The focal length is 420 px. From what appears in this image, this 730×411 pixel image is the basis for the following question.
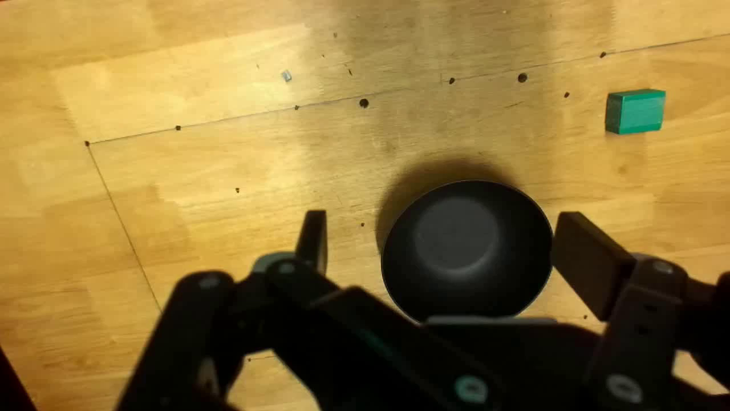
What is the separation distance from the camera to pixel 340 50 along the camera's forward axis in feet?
1.368

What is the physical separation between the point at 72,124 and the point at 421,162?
1.237ft

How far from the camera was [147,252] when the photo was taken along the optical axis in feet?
1.611

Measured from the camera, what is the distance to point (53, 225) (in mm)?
486

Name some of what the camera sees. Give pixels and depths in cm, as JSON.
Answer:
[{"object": "green block", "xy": [635, 112], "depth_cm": 40.6}]

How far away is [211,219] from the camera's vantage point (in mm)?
475

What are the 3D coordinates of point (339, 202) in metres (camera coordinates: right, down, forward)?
(-0.031, -0.005, 0.462)

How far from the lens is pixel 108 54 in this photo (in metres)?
0.428

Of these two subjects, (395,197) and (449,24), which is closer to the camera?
(449,24)

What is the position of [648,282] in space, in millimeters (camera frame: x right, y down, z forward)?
(75, 20, 111)

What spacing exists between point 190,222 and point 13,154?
20.5 cm

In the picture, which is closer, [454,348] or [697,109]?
[454,348]

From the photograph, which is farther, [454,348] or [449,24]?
[449,24]

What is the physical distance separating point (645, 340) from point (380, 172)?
37.6 centimetres

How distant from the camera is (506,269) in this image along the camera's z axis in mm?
464

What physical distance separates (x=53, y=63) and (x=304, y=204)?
295 mm

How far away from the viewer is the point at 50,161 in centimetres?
46.4

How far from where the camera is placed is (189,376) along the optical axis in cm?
7.7
